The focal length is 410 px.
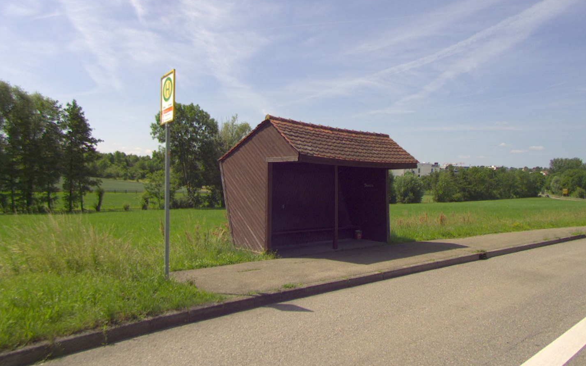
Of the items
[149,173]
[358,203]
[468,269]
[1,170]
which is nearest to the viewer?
[468,269]

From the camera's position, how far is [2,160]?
184ft

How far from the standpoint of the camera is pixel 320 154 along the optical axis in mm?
8828

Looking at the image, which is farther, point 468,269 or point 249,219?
point 249,219

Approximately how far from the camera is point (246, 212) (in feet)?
32.1

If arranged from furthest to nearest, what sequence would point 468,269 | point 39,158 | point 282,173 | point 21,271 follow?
point 39,158 → point 282,173 → point 468,269 → point 21,271

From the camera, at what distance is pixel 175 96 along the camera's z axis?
5.60m

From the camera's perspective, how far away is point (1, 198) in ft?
188

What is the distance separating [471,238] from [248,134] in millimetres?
8230

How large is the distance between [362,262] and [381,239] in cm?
423

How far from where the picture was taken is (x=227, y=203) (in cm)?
1033

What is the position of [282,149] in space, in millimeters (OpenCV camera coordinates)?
(-221, -702, 8871)

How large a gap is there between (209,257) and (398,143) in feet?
21.6

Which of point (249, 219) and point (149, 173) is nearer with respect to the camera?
point (249, 219)

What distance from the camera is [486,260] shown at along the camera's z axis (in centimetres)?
989

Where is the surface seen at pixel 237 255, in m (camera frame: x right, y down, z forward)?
(-1.21, 1.51, 8.76)

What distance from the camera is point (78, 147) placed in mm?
67481

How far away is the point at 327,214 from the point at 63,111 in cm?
6423

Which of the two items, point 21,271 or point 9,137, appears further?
point 9,137

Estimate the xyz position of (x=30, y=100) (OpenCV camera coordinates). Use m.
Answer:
(-38.30, -11.62, 58.24)

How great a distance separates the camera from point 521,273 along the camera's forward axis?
8.27m

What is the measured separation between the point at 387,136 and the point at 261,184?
475 centimetres

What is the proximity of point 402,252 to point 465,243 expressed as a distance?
3.06 m
